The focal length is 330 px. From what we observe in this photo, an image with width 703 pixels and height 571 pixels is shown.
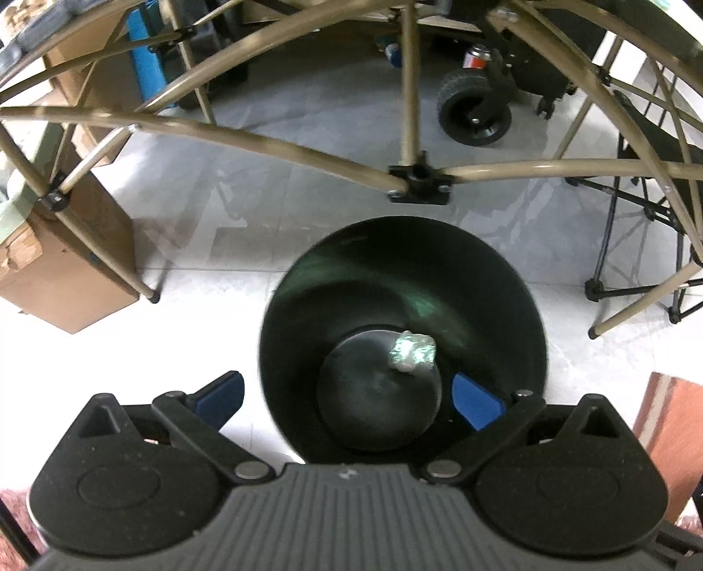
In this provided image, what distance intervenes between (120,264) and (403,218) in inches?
16.52

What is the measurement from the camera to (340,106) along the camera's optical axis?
2.379 ft

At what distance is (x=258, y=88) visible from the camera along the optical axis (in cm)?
77.5

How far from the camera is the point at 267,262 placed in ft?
1.821

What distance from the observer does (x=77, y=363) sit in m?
0.475

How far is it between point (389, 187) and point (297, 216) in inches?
15.48

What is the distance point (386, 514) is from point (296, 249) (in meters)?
0.539

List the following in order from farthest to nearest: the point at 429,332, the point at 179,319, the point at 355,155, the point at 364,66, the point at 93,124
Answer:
the point at 364,66 → the point at 355,155 → the point at 179,319 → the point at 429,332 → the point at 93,124

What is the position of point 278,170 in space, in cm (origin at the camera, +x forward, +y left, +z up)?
(63.8, 14.7, 25.4)

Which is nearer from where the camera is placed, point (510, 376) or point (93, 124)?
point (93, 124)

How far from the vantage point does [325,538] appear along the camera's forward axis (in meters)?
0.042

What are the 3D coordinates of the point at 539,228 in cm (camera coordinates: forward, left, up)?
(58.5, -39.1, 13.3)

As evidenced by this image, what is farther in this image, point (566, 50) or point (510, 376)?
point (510, 376)

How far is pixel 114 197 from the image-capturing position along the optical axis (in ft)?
2.071

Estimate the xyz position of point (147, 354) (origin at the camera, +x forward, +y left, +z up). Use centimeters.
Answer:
(48.9, 35.4, -10.7)

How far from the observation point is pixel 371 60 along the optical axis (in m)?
0.831

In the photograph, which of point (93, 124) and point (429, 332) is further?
point (429, 332)

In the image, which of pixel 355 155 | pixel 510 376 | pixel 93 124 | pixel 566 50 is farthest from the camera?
pixel 355 155

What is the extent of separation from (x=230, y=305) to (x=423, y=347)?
0.317 m

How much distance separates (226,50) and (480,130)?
0.646 m

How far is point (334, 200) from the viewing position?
0.604m

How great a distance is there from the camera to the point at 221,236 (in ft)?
1.896

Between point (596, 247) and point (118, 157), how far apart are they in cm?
123.1
